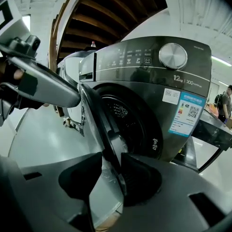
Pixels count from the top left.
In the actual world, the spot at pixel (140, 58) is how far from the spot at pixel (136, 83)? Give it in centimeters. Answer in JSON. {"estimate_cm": 7.2}
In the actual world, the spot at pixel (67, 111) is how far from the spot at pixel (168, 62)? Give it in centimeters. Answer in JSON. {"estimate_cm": 119.6}
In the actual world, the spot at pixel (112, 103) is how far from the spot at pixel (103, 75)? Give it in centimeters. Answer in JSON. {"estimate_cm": 12.3}
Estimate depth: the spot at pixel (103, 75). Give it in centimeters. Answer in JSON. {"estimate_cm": 26.7}
